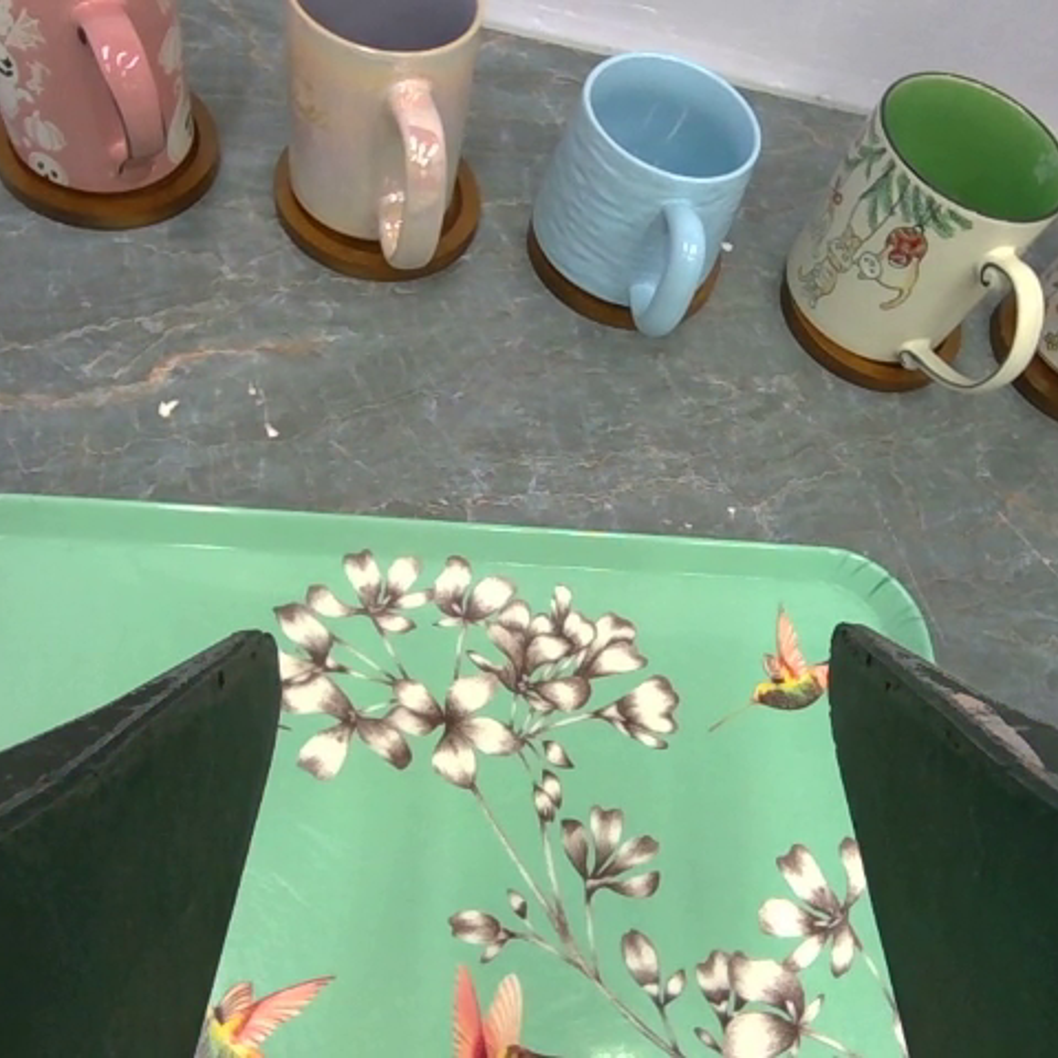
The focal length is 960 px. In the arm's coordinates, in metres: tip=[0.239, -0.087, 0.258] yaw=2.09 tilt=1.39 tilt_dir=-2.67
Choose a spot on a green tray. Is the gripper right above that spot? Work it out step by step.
Green tray: at (666, 909)
Spot straight below the gripper: (418, 886)
Gap right in the picture ≈ 0.098 m
Gap up in the picture ≈ -0.006 m
Picture right, in the arm's axes = (cos(yaw), sin(yaw)) = (cos(2.09), sin(2.09)) = (-0.496, 0.868)
Picture up, in the arm's axes = (-sin(yaw), cos(yaw)) = (-0.868, -0.496)
Move = gap right × picture right + gap up × picture up = 0.098 × (-0.496, 0.868) + (-0.006) × (-0.868, -0.496) = (-0.043, 0.088) m
Goal = tip + move = (0.239, -0.087) + (-0.043, 0.088) = (0.196, 0.001) m
Length of the move = √((-0.043)² + 0.088²) = 0.098 m
Lined up (within 0.02 m)? 0.098 ≥ 0.02, so no
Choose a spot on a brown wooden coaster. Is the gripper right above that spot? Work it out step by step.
Brown wooden coaster: at (95, 210)
Spot straight below the gripper: (418, 886)
Gap right in the picture ≈ -0.177 m
Gap up in the picture ≈ 0.306 m
Picture right, in the arm's axes = (cos(yaw), sin(yaw)) = (cos(2.09), sin(2.09)) = (-0.496, 0.868)
Picture up, in the arm's axes = (-sin(yaw), cos(yaw)) = (-0.868, -0.496)
Move = gap right × picture right + gap up × picture up = -0.177 × (-0.496, 0.868) + 0.306 × (-0.868, -0.496) = (-0.178, -0.305) m
Goal = tip + move = (0.239, -0.087) + (-0.178, -0.305) = (0.061, -0.392) m
Length of the move = √((-0.178)² + (-0.305)²) = 0.353 m
Lined up (within 0.02 m)? 0.353 ≥ 0.02, so no
